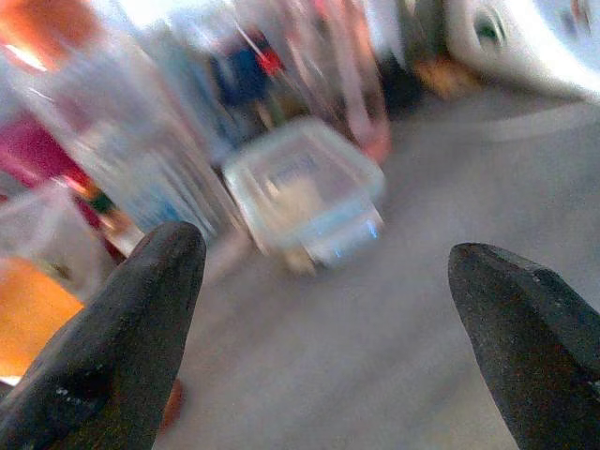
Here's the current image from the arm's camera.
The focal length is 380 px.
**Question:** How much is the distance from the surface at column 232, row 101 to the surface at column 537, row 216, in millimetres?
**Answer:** 328 millimetres

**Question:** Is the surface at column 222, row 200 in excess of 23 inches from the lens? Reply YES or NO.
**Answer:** NO

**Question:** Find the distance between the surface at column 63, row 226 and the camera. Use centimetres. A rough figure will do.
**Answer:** 30 centimetres

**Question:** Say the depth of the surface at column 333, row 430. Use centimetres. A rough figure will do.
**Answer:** 22 centimetres

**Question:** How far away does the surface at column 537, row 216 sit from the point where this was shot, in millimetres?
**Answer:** 278 millimetres

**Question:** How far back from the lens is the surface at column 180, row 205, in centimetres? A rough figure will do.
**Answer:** 32 centimetres

